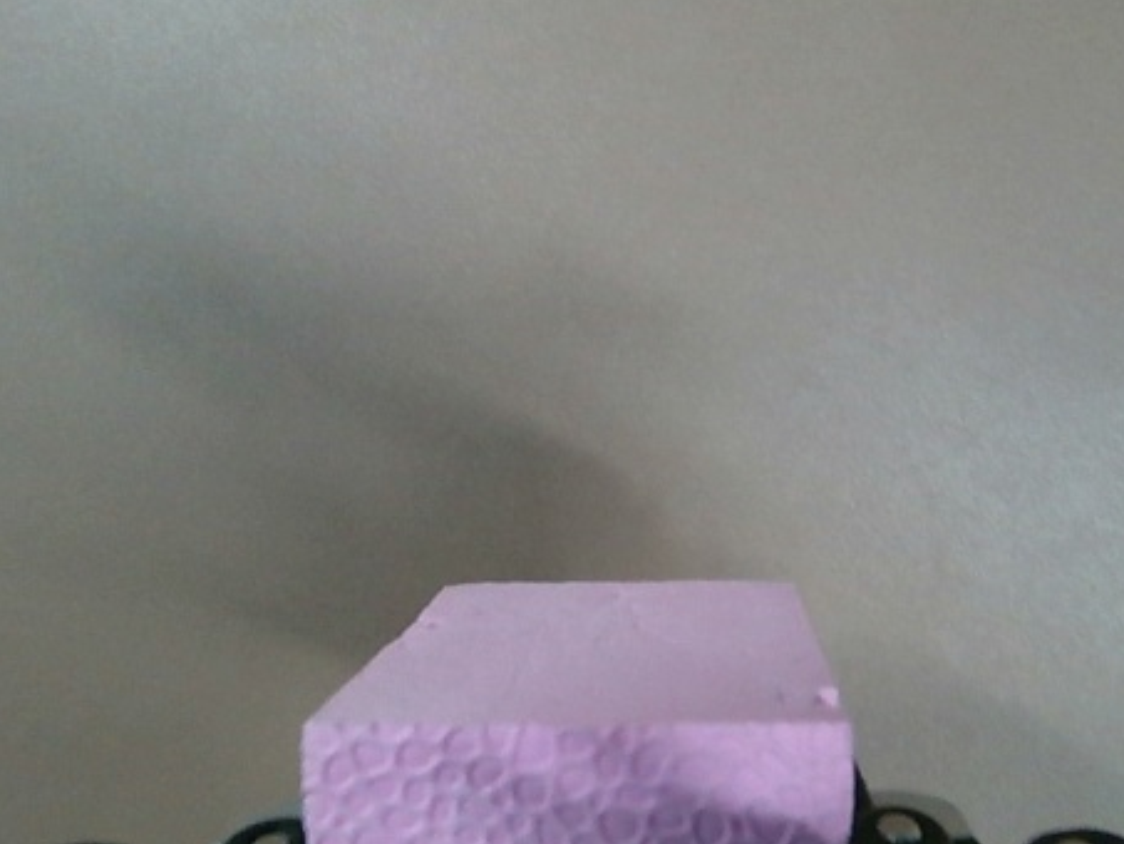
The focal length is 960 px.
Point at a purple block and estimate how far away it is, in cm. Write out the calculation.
Location: (599, 775)
Opposite edges: (303, 776), (852, 776)
Span in pixels = 852 - 303 = 549 px
Actual span ~ 6.0 cm
Distance from the camera = focal length * actual span / span in pixels = 960 * 6.0 / 549 = 10.5 cm
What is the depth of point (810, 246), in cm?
25.7
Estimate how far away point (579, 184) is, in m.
0.26
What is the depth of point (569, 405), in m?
0.26
